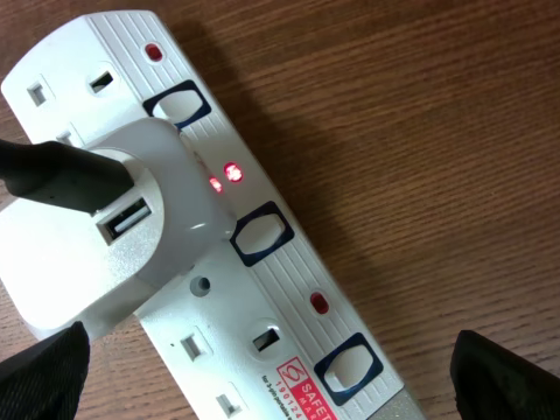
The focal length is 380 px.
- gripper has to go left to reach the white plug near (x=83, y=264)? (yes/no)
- yes
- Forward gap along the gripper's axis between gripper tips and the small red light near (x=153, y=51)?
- 0.080 metres
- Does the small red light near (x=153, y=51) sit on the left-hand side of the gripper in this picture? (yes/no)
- yes
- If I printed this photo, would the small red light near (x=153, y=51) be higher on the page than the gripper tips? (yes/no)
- yes
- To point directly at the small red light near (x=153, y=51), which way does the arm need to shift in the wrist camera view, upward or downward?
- up
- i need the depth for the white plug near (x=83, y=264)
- 0.101 metres
